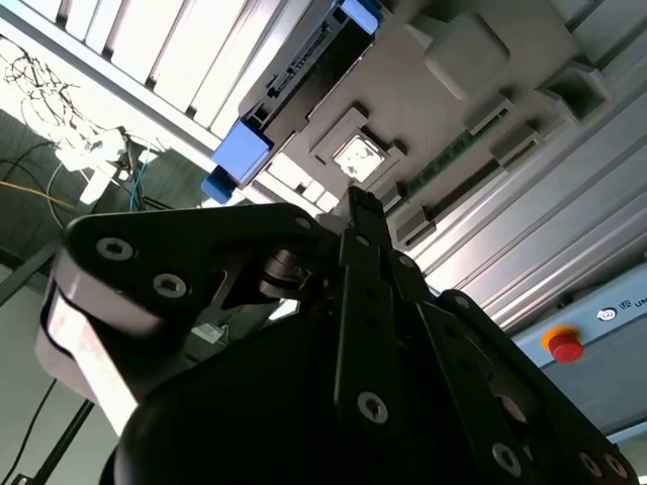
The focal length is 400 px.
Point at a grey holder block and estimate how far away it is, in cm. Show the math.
Pixel: (573, 91)
Opposite edges: (559, 70), (595, 111)
Span in pixels = √((595 - 559)² + (111 - 70)²) = 55 px
Real span ≈ 4.2 cm
Distance = focal length · real span / span in pixels = 400 · 4.2 / 55 = 30.5 cm
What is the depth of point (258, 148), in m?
0.197
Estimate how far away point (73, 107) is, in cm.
121.8
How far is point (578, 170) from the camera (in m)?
0.352
